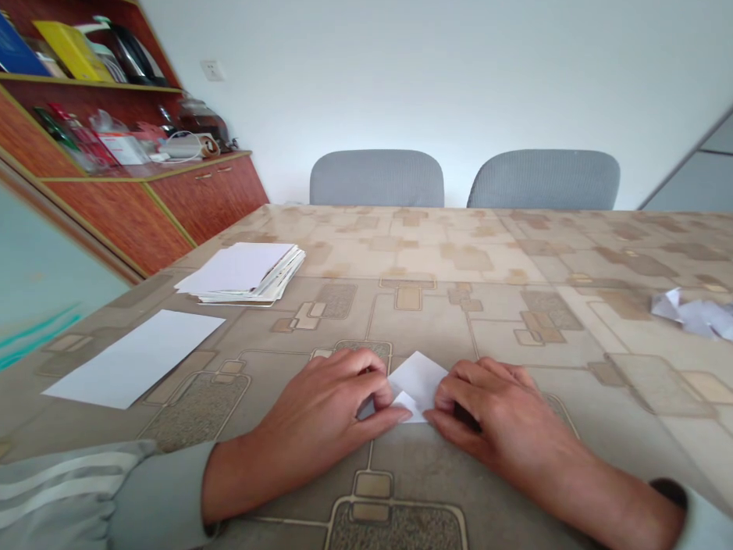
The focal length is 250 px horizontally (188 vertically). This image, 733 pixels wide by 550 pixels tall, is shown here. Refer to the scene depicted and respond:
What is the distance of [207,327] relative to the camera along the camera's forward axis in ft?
1.093

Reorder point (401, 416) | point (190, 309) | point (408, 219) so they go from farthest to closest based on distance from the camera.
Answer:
point (408, 219) > point (190, 309) > point (401, 416)

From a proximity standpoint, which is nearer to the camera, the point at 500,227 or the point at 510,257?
the point at 510,257

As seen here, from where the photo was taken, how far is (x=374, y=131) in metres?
1.537

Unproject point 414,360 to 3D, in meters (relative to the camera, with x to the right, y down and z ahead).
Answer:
(0.053, 0.122, 0.261)

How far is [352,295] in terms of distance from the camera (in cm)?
36.9

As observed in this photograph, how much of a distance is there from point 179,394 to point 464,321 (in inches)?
12.66

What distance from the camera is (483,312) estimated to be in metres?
0.322

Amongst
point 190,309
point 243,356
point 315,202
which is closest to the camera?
point 243,356

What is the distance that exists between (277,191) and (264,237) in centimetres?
152.5

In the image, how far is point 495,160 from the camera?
65.2 cm

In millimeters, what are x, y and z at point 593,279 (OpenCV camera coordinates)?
(370, 9, 364)

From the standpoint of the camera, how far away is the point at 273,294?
365 millimetres

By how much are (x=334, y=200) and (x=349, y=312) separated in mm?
514

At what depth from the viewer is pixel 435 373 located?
0.247 meters

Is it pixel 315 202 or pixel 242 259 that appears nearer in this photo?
pixel 242 259

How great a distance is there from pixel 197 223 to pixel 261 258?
1097 mm

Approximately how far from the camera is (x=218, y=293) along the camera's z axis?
340 millimetres

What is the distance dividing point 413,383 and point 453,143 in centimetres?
168.2

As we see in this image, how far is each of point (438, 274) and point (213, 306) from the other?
34.0 cm

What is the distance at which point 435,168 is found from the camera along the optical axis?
701mm

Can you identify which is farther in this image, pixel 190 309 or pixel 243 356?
pixel 190 309

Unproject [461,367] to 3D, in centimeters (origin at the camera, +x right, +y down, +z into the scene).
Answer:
(8.8, 11.4, 21.9)
